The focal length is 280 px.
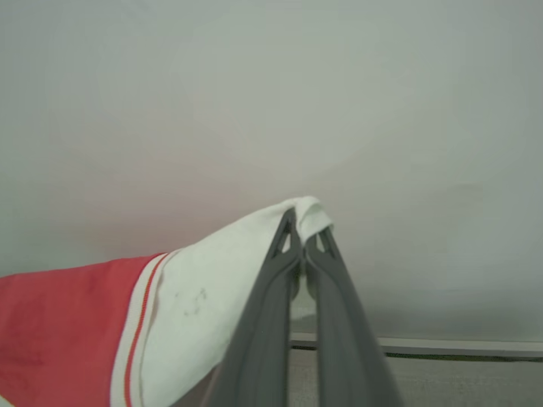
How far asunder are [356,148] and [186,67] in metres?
0.158

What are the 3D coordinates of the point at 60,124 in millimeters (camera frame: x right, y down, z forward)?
(-211, -79, 291)

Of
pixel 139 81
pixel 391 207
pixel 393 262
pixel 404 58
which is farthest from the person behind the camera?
pixel 393 262

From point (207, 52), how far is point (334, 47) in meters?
0.097

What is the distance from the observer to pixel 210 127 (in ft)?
0.852

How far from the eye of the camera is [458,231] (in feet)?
0.929

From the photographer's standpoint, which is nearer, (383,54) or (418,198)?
(383,54)

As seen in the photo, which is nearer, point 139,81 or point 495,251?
point 139,81

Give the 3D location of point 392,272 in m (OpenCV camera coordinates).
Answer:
(0.154, 0.088, 0.339)

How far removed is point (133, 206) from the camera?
34.9 cm

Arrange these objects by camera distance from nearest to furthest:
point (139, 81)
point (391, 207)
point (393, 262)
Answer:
1. point (139, 81)
2. point (391, 207)
3. point (393, 262)

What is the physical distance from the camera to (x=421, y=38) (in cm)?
18.1

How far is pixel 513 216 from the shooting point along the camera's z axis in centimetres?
25.8

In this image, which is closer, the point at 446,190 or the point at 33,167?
the point at 446,190

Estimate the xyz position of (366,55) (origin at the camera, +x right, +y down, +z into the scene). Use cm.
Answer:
(7.0, -11.0, 19.5)

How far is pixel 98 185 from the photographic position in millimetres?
337

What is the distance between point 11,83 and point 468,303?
0.561 meters

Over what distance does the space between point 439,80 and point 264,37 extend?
0.445 ft

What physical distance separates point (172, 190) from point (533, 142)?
0.353 metres

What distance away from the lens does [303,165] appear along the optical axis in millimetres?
268

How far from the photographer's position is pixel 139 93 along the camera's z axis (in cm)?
25.1

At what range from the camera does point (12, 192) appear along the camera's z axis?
37.6 centimetres

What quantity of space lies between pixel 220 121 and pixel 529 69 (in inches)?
9.77
